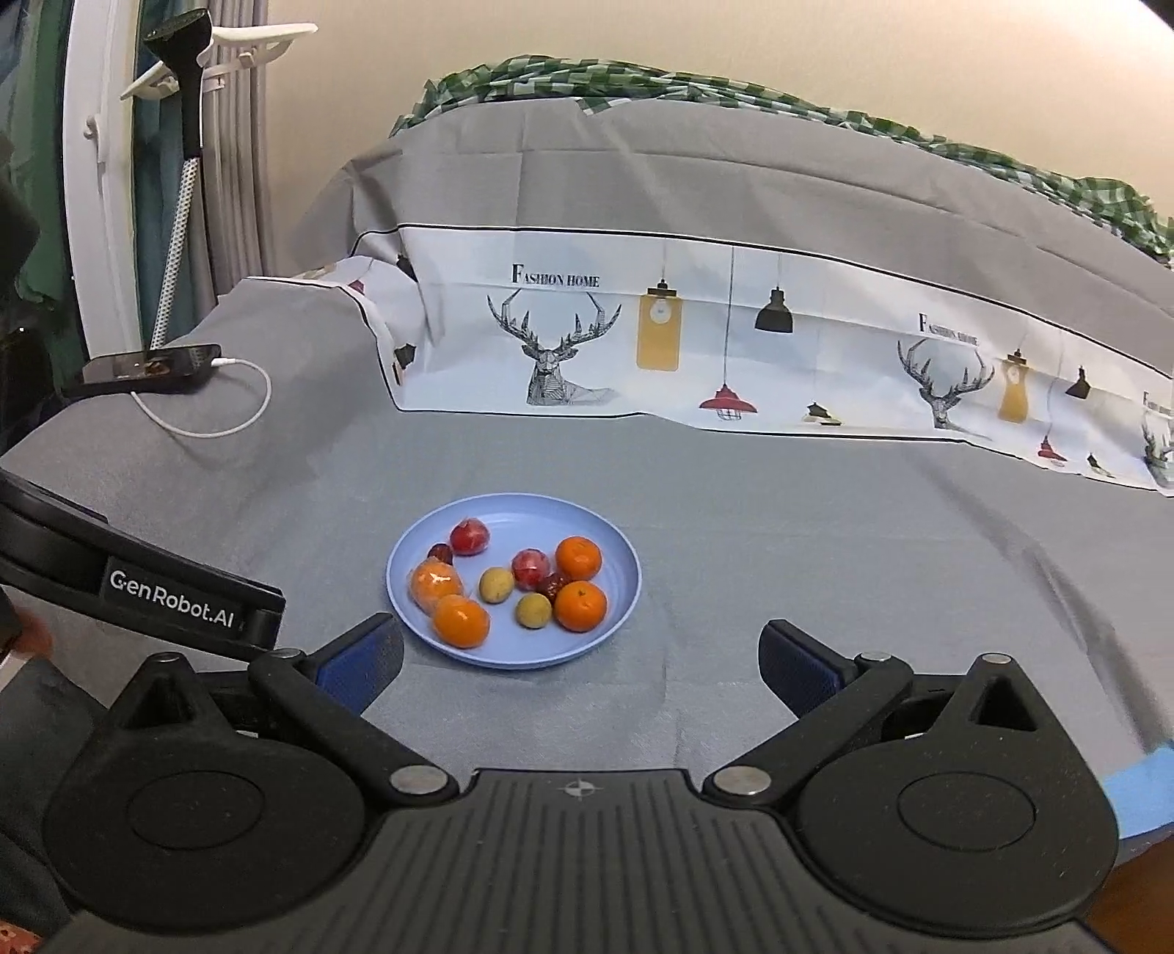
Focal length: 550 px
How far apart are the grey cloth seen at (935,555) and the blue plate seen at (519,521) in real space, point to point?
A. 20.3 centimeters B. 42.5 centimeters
B
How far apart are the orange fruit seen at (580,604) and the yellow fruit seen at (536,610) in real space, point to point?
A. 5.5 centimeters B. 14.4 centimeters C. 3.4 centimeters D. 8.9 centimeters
C
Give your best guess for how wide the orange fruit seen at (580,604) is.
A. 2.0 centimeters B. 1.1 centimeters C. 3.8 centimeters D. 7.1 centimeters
C
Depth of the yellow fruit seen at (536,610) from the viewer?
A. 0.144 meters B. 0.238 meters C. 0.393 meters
C
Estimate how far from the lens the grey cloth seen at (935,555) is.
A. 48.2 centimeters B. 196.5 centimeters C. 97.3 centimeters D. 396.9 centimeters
A
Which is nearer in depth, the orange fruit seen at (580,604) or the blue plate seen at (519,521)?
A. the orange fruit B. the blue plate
A
